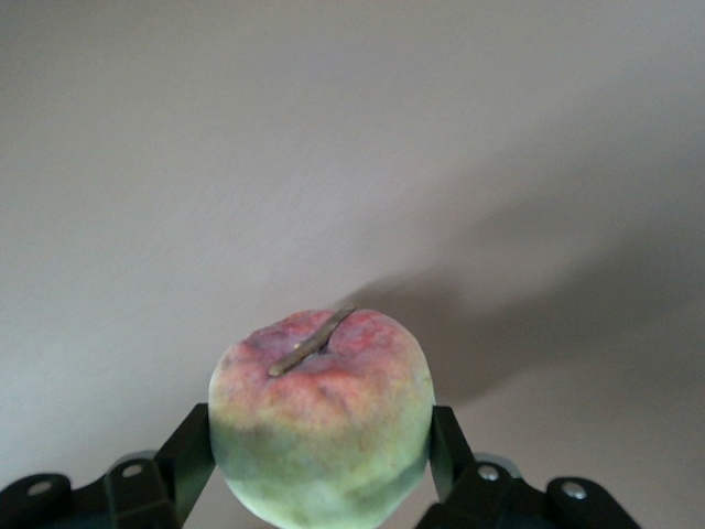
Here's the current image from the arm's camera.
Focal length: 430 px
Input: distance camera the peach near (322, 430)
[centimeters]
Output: 12.1 centimeters
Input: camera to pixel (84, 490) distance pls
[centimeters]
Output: 10.9 centimeters
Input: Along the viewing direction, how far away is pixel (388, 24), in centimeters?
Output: 20.5 centimeters
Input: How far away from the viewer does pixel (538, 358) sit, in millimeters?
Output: 210 millimeters
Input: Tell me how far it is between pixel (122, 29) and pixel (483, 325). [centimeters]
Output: 25.3 centimeters
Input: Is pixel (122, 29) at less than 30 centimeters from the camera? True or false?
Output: True
